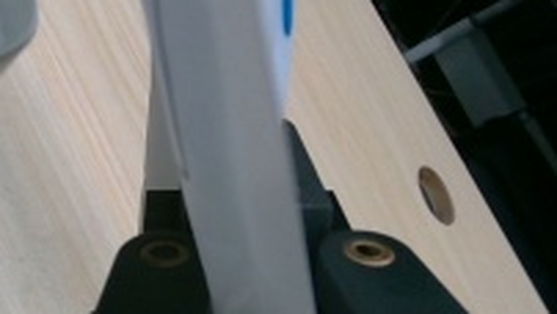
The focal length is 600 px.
Input: Estimate how far from the lens the spot at pixel (x=536, y=177) is. Measure in m. No need to be exact. Digits only.
Output: 1.4
Input: How much distance separates the camera from the spot at pixel (x=530, y=45) in m? No need to be exact. Digits only.
Output: 1.6
Input: distance from camera to the spot at pixel (x=450, y=271) in m? No need to be exact. Digits only.
Output: 0.5
Input: What's the distance to the spot at pixel (x=492, y=59) from the camera position in m? No need to be exact. Digits only.
Output: 1.7
